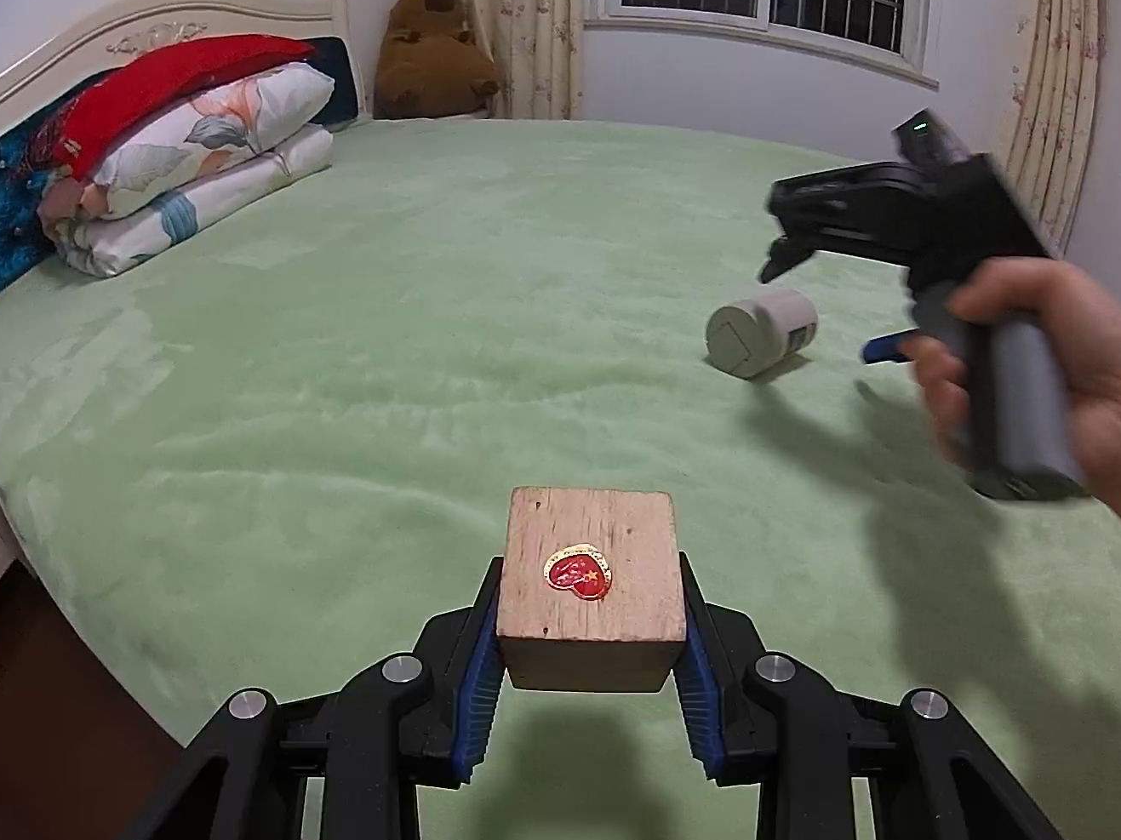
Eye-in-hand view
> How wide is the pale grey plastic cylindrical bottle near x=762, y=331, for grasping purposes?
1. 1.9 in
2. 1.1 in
1
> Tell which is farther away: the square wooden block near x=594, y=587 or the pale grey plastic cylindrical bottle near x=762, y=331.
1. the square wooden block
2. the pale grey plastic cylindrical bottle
2
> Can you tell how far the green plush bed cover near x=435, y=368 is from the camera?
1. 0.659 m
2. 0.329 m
2
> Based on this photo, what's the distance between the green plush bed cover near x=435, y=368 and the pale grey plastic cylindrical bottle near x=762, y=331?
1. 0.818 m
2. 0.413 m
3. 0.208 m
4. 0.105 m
3
